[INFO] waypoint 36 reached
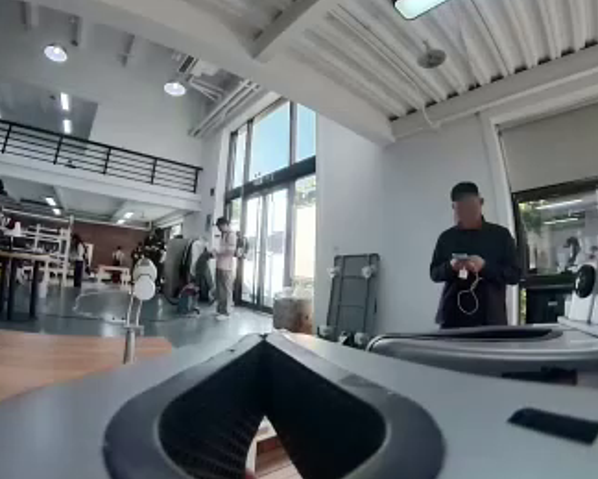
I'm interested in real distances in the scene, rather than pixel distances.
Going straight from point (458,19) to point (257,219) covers 4.8 m.
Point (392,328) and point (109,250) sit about 7.4 m from each other.
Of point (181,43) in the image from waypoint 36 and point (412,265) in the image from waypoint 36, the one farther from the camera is point (412,265) in the image from waypoint 36.
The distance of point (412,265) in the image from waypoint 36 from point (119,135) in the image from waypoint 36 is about 7.3 m.
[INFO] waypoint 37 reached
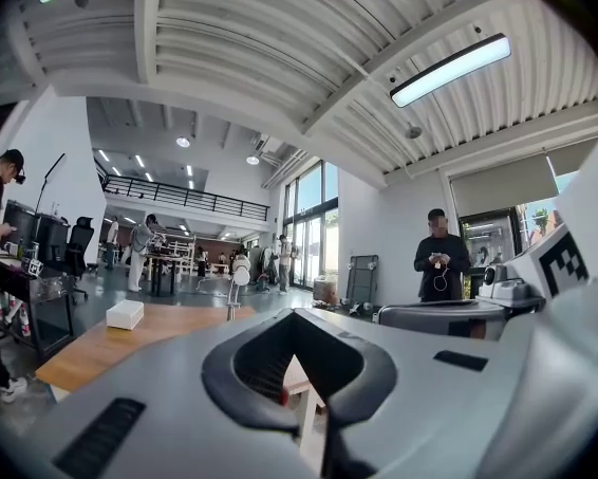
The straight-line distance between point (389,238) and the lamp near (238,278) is 3.0 m.
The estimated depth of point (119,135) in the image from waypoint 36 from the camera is 6.1 m.
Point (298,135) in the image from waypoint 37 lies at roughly 1.8 m from the camera.
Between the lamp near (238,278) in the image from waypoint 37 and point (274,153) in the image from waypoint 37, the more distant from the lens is point (274,153) in the image from waypoint 37.
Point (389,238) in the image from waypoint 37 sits 2.8 m from the camera.
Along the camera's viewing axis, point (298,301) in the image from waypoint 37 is 3.7 m out.
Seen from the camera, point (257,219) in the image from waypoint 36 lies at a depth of 5.7 m.
